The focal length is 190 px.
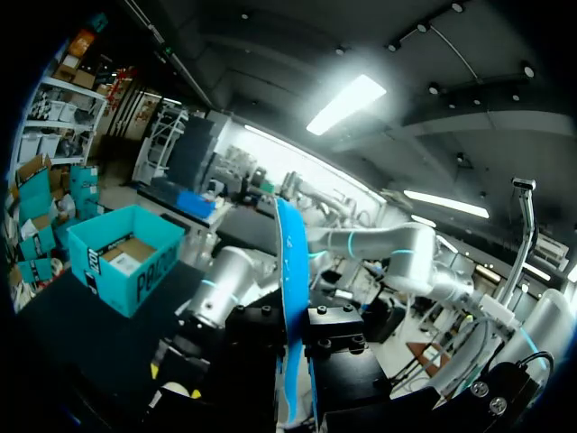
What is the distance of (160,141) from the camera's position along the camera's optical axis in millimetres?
3281

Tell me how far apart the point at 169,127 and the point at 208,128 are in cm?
280.5

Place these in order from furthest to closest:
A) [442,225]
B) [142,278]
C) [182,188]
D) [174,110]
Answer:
[442,225] → [174,110] → [182,188] → [142,278]

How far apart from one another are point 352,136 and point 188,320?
13.844 feet

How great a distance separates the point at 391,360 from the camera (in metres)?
1.620

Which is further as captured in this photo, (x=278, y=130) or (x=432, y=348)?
(x=278, y=130)

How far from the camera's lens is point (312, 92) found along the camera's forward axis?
2.820 meters

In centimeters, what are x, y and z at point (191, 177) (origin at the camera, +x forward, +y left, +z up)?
(164.8, 100.1, 43.8)

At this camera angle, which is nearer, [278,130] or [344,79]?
[344,79]

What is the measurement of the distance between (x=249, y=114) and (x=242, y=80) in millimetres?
1194

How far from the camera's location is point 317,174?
5091 millimetres

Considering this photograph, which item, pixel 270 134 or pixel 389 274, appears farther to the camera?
pixel 270 134

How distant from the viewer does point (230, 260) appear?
0.413 metres

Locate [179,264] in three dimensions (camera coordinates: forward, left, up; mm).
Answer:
(715, 498, -188)

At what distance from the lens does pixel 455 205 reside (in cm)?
320.5

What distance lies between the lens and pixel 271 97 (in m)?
3.589

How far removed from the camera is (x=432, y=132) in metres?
1.919

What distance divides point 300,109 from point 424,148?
2.680m

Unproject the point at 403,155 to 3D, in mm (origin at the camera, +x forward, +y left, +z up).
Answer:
(3343, -2295, 1384)

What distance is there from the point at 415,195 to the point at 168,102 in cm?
675.0

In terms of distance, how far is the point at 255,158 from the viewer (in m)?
4.810

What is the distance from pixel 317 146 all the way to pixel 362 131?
1589 millimetres

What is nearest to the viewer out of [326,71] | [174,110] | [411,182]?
[326,71]
